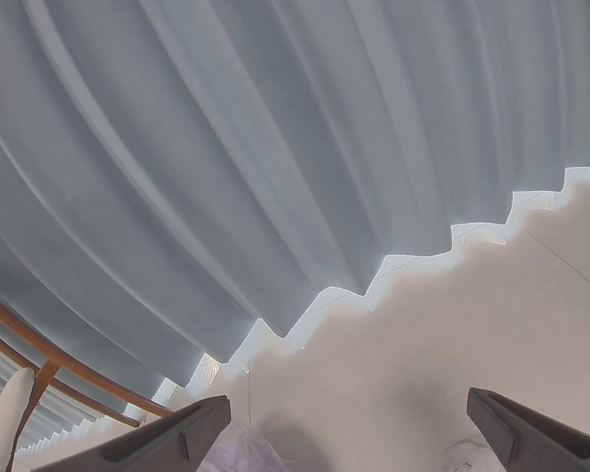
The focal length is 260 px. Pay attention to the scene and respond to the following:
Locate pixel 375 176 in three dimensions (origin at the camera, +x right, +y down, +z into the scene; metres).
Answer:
(0.163, -0.127, 0.516)

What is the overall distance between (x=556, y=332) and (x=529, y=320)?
5.7 cm

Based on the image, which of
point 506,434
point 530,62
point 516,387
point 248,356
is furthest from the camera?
point 248,356

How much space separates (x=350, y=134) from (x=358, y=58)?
0.14 metres

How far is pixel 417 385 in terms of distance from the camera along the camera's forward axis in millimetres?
381

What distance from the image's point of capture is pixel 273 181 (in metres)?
0.50

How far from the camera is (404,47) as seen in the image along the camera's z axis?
14.00 inches

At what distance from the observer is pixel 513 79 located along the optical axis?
378 millimetres

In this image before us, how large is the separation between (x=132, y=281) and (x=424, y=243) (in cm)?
65.0

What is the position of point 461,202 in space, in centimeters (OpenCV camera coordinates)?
(37.8, -8.9, 52.2)

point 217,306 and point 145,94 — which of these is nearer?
point 145,94

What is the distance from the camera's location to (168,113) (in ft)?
1.38

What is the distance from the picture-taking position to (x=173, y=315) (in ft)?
1.84

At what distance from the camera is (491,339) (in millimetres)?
360

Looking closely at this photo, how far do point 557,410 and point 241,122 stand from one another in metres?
0.70

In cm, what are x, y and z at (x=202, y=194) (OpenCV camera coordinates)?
(-16.9, -7.8, 47.6)

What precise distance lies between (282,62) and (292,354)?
2.005 ft

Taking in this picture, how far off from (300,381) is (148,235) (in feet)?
1.50

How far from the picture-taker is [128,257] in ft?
1.65

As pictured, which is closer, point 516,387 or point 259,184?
point 516,387

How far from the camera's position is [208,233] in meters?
0.48

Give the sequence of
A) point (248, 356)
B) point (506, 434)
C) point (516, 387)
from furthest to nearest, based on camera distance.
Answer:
point (248, 356)
point (516, 387)
point (506, 434)

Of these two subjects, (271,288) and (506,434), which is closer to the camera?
(506,434)
